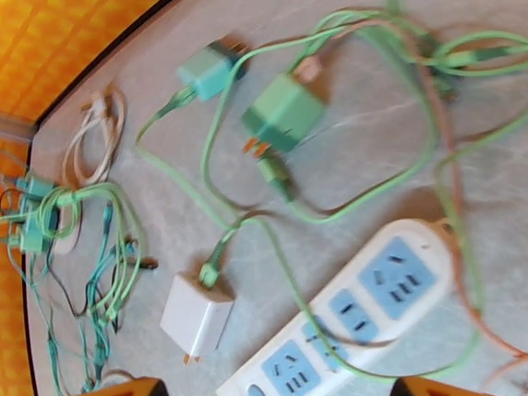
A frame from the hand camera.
1. Would a gripper moving from the white plug to the socket need to go rightward in the frame? Format: JSON
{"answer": "yes"}
2. If this photo were mirrored top-to-bottom, would the white plug appear on the left or right of the socket? Format: JSON
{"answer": "left"}
